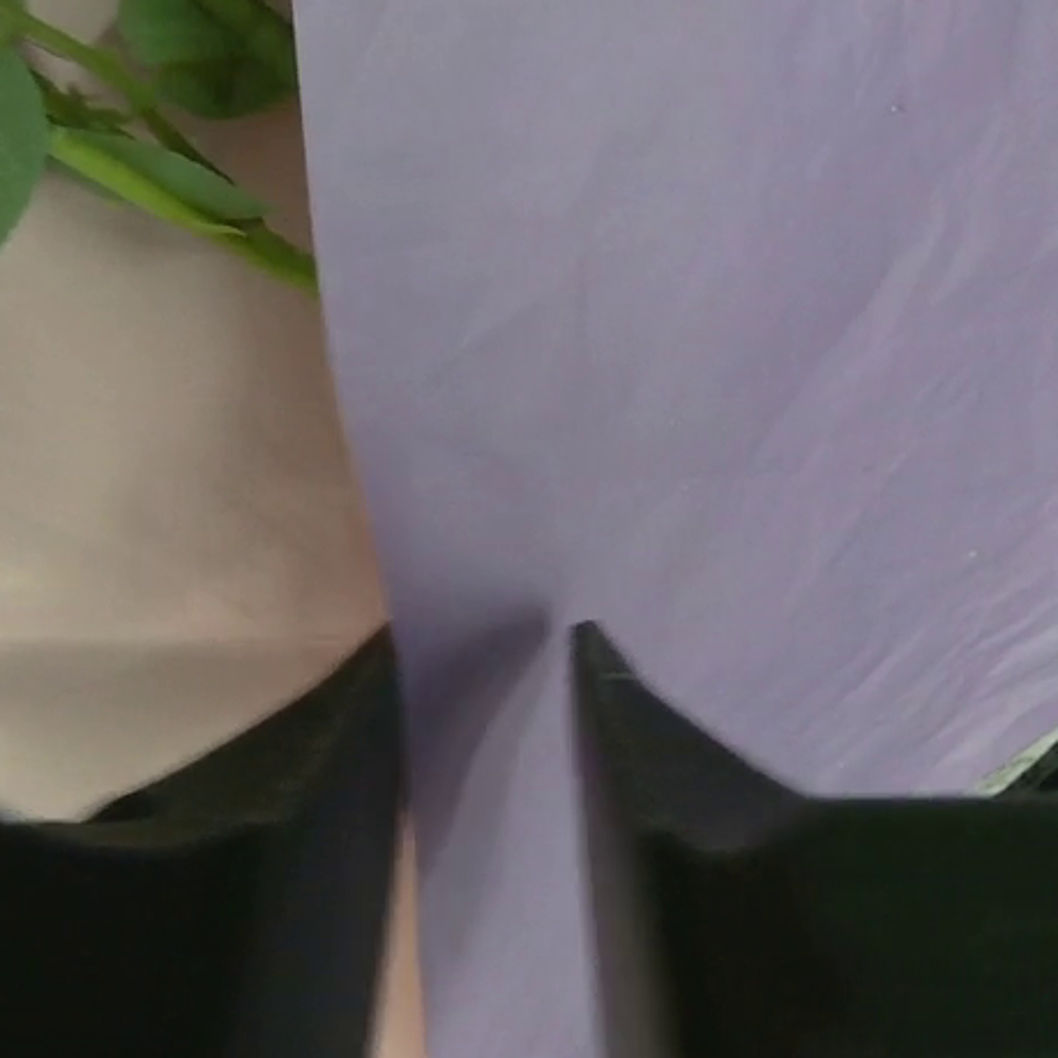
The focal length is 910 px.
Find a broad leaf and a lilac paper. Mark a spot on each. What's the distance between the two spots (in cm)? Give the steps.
Broad leaf: pixel (208, 74), depth ≈ 11.8 cm
Lilac paper: pixel (796, 307), depth ≈ 17.4 cm
Offset across the image ≈ 9.5 cm
Depth offset = 17.4 - 11.8 = 5.6 cm
Total distance = √(offset across the image² + depth offset²) = √(9.5² + 5.6²) = 11.0 cm
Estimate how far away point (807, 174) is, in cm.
16.2
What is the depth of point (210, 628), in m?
0.179
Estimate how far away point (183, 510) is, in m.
0.165
